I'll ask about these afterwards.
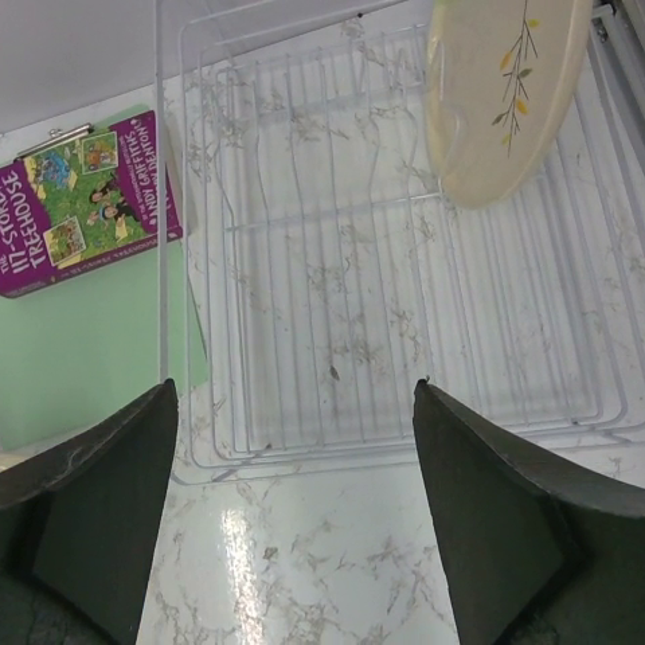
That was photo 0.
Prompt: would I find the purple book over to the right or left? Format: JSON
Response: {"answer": "left"}

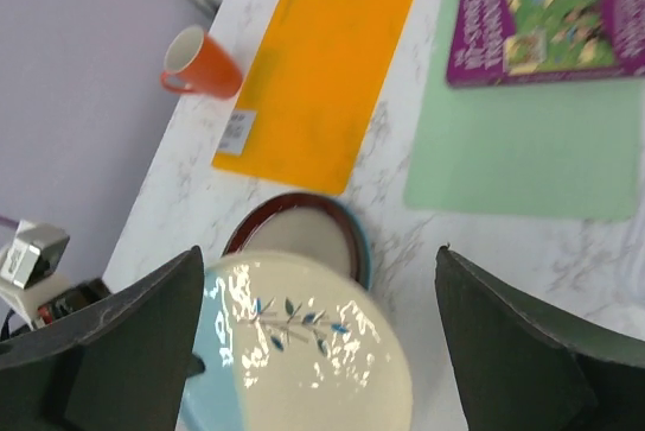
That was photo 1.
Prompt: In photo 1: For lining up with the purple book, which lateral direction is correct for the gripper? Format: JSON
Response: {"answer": "right"}

